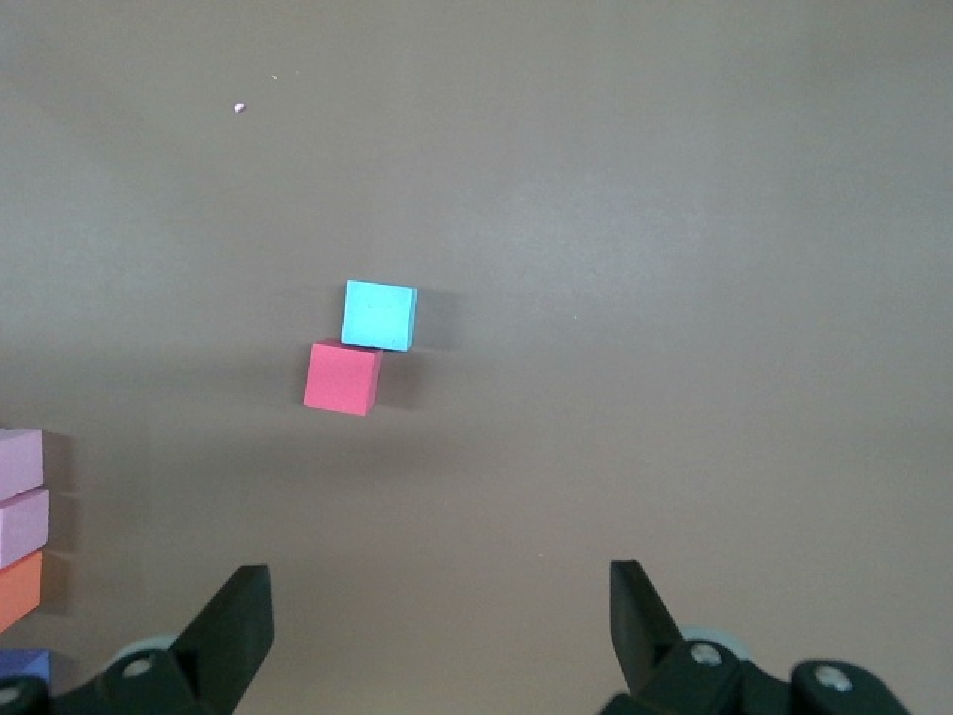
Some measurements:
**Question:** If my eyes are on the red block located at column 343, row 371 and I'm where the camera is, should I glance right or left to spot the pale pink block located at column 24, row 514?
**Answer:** left

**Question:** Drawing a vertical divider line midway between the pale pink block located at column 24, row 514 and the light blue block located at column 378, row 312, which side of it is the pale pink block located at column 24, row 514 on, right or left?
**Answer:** left

